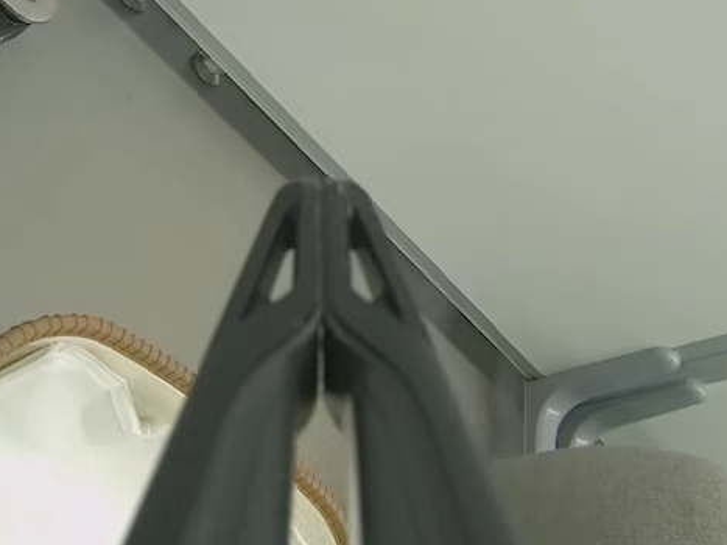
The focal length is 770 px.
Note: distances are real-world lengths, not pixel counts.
The distance of pixel [517, 39] from pixel [642, 352] is about four hundred thirty-six millimetres.
Looking through the camera, pixel [69, 421] is about four hundred thirty-seven millimetres away.
As the crow flies, pixel [670, 338] to pixel [240, 158] is five hundred eight millimetres.
